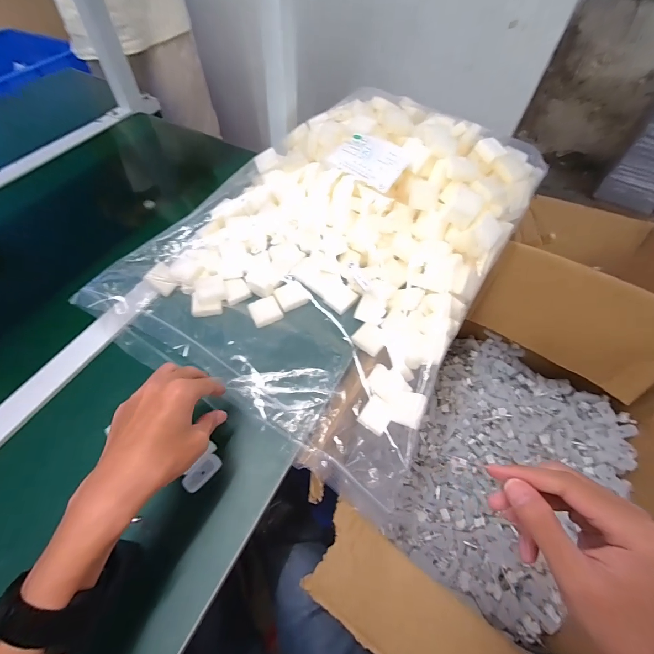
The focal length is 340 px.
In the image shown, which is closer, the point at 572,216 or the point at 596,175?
the point at 572,216

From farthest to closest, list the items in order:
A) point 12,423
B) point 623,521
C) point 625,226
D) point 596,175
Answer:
point 596,175 > point 625,226 > point 12,423 > point 623,521

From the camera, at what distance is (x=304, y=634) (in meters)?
0.47

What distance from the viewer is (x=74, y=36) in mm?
989

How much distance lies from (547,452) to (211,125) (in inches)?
56.26

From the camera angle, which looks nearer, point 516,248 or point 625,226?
point 516,248

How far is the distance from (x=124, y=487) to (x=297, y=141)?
1.818 ft

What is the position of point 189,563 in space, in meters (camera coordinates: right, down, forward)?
(-0.140, 0.242, 0.345)

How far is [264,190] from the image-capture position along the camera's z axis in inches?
21.18

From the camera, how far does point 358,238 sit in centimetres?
51.6

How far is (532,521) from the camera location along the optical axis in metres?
0.23

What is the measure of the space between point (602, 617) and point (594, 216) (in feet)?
3.86

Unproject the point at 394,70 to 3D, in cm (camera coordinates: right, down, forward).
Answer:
(20.3, -76.7, 101.2)

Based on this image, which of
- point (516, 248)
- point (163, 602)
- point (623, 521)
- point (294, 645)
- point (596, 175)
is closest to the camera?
point (623, 521)

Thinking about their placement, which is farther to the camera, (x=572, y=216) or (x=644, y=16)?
(x=644, y=16)

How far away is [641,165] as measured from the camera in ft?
5.12

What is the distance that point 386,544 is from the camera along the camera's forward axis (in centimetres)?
44.0

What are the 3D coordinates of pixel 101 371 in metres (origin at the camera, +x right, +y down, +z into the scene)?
(-0.314, 0.062, 0.469)

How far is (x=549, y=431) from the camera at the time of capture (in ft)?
2.13

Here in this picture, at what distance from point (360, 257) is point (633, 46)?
188.6 centimetres

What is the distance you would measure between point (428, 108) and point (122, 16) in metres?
0.88

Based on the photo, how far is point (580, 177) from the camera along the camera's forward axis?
1.83 m

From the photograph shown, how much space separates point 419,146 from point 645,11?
1.73 metres
